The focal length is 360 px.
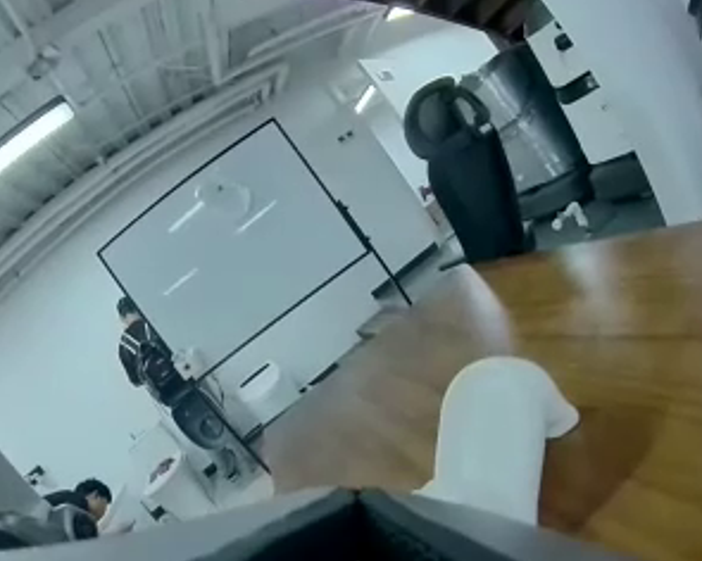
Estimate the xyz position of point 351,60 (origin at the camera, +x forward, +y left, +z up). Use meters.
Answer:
(3.512, 0.008, 2.333)

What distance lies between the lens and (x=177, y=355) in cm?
172.6

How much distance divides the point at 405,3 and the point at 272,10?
37.19 inches

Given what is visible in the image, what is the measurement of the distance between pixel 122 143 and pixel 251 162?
1.716 metres

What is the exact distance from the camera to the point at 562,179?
1920 millimetres

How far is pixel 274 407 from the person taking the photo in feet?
8.275

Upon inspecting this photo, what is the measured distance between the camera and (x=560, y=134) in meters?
1.835

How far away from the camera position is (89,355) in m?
2.619

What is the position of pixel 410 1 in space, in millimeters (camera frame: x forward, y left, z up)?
(2226, -411, 2015)

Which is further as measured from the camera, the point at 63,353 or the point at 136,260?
the point at 63,353

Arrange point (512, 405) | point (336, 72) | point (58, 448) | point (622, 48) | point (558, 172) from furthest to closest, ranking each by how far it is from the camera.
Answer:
point (336, 72)
point (58, 448)
point (558, 172)
point (622, 48)
point (512, 405)

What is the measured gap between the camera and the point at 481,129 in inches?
32.68

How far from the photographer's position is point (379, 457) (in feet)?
1.249

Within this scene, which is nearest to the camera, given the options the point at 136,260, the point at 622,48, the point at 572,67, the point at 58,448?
the point at 622,48

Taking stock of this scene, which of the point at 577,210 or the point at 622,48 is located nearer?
the point at 622,48

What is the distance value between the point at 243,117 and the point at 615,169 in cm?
296.2

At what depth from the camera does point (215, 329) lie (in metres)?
1.828

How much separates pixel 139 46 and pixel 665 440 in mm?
2912

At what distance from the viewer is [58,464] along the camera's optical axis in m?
2.441

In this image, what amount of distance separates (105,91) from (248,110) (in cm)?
133.8

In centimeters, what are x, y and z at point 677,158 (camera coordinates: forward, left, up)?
(78.3, -91.7, 36.9)

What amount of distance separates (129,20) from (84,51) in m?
0.323

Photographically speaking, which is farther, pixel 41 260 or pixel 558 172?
pixel 41 260
